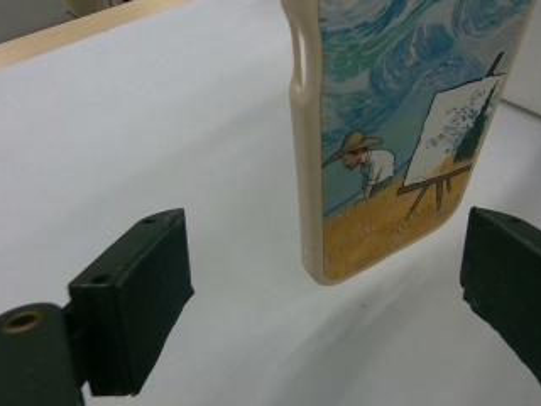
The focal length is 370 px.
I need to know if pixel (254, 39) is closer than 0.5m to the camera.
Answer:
Yes
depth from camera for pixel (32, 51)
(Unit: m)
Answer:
0.388m
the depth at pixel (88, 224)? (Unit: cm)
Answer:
22.3cm
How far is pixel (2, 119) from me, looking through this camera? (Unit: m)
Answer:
0.288m
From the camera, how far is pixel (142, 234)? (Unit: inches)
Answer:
3.5in
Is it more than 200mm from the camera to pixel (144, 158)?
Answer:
Yes
